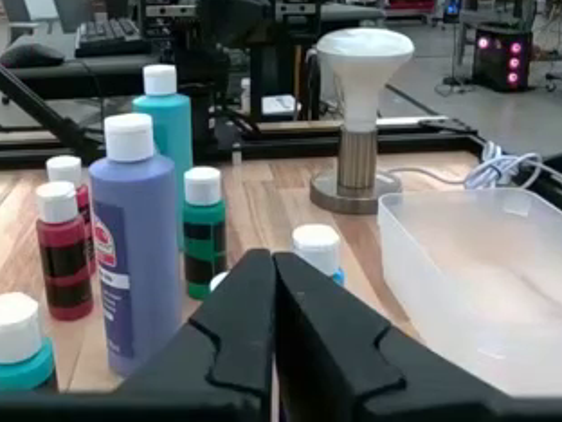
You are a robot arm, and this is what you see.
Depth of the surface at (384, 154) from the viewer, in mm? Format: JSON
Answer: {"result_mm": 796}
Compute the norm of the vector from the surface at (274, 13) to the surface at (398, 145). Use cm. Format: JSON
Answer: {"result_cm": 30.5}
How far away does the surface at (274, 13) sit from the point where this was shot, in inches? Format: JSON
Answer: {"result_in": 22.1}
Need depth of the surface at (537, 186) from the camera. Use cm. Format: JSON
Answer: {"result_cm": 65.3}
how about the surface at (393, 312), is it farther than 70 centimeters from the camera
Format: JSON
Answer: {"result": false}
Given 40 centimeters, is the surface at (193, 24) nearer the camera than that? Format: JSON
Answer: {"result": false}
